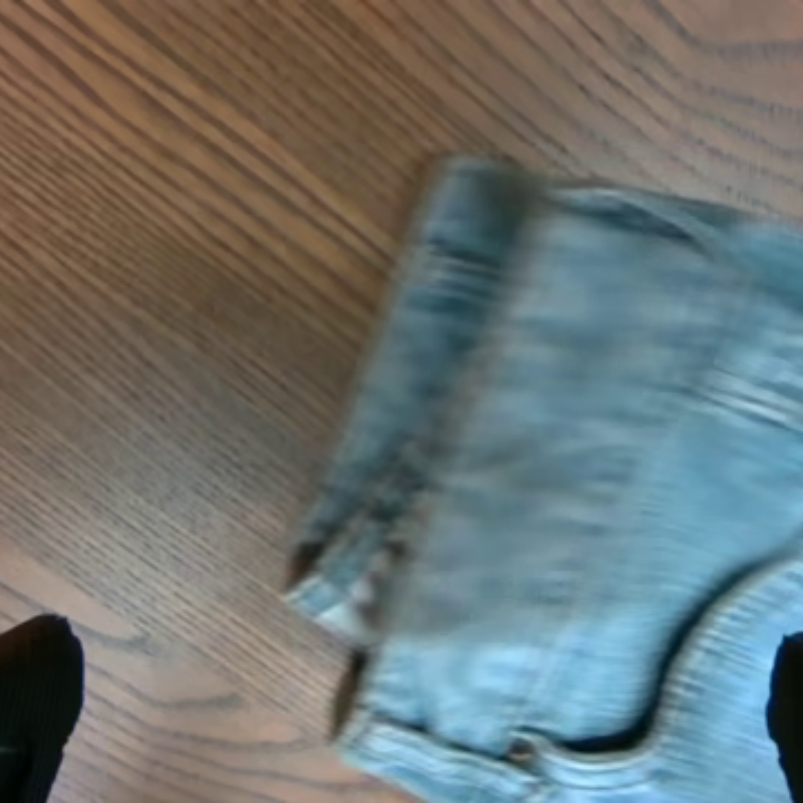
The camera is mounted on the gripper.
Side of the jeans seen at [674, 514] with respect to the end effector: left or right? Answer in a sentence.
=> To bring the tool in line with the jeans seen at [674, 514], nudge it right.
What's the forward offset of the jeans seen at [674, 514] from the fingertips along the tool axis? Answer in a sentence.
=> For the fingertips to be even with the jeans seen at [674, 514], the arm must advance 128 millimeters.
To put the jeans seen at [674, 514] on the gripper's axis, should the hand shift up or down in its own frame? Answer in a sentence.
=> For pointing at the jeans seen at [674, 514], the required vertical shift in the tool frame is down.
